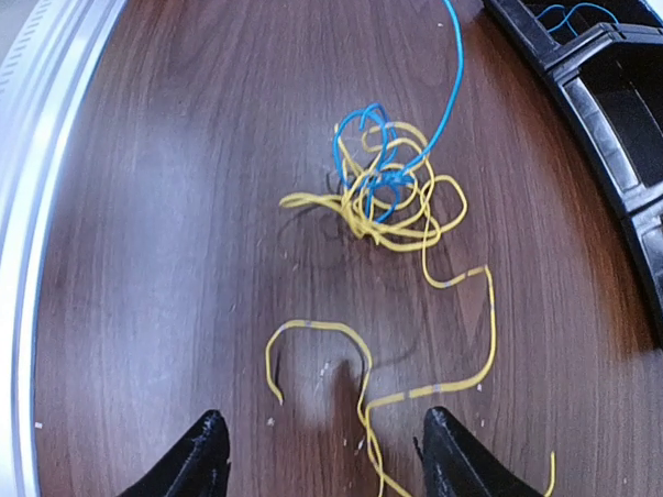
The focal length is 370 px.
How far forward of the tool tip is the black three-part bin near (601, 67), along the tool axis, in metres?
0.192

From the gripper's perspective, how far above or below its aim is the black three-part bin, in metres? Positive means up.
+0.119

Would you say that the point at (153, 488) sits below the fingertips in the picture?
yes

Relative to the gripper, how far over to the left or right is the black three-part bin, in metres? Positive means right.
+0.224

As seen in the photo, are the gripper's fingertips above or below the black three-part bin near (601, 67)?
below

